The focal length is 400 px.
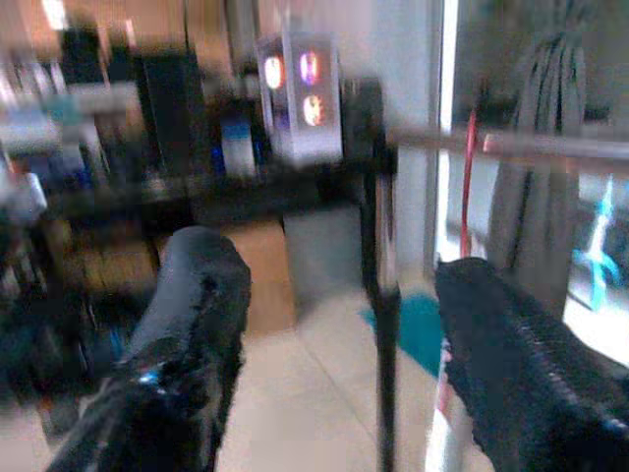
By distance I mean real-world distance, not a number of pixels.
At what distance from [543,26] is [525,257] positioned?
557 millimetres

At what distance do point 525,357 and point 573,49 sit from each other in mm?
1084

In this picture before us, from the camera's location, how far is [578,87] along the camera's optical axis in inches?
35.05

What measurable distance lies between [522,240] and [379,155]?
2.619ft

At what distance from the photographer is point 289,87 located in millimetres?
1213

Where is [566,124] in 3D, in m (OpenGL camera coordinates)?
(0.588, 0.251, -0.920)

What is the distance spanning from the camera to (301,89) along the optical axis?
48.43 inches

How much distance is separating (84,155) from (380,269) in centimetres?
114.7

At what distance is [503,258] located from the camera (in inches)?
42.96

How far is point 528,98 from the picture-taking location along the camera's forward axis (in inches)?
37.69

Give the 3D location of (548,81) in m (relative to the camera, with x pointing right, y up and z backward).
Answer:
(0.547, 0.352, -0.921)

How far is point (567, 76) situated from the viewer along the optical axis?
0.896 m

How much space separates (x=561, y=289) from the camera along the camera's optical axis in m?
0.971

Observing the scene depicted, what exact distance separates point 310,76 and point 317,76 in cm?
2.6

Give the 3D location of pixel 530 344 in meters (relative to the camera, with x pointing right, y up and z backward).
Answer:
(0.037, -0.019, -0.067)

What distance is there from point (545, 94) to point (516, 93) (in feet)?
0.224

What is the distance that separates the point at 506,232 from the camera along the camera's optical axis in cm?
106.8

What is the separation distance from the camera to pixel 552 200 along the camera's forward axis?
0.952 m
